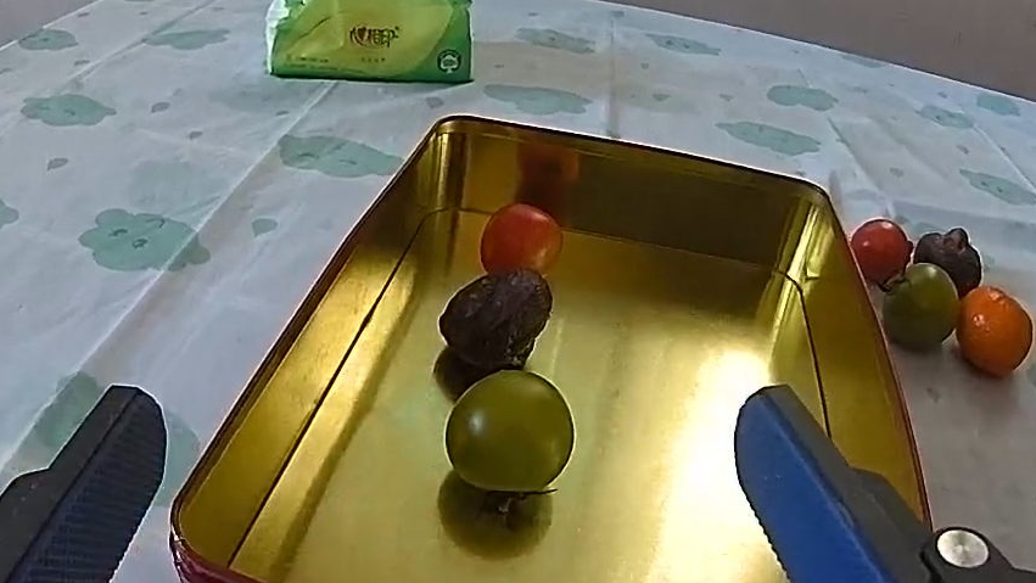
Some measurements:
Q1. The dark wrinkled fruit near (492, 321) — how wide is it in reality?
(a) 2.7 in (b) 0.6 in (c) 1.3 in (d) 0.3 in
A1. c

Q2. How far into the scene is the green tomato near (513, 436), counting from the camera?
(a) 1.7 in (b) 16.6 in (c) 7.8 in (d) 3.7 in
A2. c

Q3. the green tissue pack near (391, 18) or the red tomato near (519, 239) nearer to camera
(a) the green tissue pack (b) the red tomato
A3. b

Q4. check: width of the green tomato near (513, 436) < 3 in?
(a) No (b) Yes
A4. b

